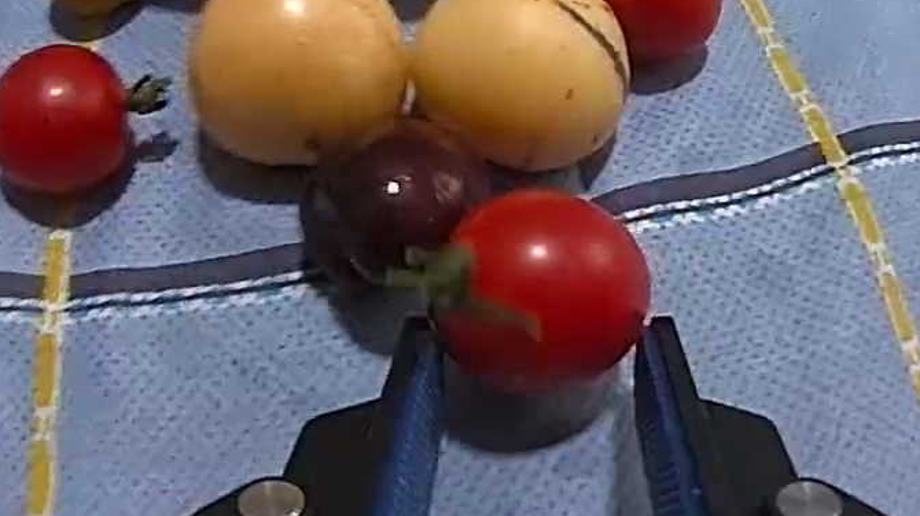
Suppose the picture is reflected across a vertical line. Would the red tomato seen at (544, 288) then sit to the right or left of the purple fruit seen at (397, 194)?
Left.

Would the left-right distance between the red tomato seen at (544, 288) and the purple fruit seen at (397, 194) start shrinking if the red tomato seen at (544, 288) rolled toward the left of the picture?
Yes.

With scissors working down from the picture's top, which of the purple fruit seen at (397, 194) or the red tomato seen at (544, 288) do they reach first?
The purple fruit.

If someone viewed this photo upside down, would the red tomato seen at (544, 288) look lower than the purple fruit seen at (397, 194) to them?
No.

